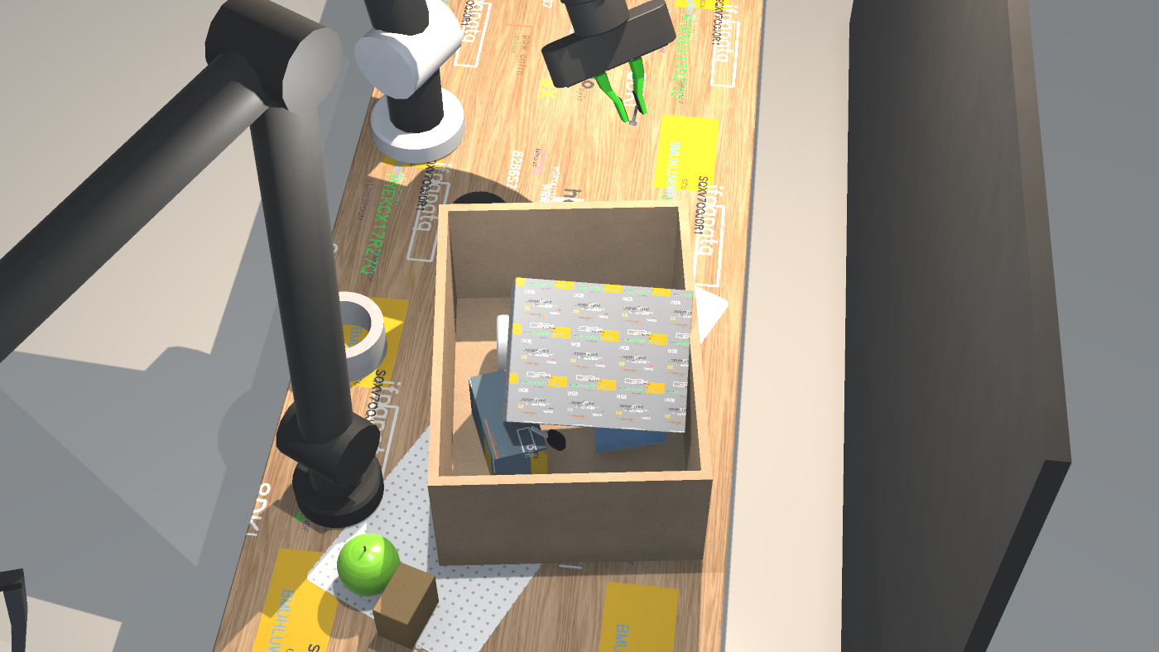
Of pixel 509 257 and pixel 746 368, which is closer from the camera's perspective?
pixel 509 257

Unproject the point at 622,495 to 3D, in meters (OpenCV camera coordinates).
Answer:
(0.046, 0.180, 1.654)

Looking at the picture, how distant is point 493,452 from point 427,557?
0.142m

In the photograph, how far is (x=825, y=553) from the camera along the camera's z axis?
2.532m

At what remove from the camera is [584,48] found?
1.839 metres

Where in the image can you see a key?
(552, 438)

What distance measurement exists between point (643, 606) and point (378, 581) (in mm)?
295

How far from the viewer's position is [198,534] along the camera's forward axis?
2556mm

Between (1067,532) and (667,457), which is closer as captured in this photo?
(667,457)

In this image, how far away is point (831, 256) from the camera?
9.594 ft

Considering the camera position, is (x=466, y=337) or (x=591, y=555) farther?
(x=466, y=337)

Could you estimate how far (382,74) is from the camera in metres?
2.048

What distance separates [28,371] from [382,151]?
3.225 ft

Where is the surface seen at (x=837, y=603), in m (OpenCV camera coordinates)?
(0.411, 0.443, 2.476)

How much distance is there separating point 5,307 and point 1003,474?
0.840m

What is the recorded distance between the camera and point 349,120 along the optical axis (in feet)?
10.337

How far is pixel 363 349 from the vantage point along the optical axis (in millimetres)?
1893

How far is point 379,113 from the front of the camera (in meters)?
2.164
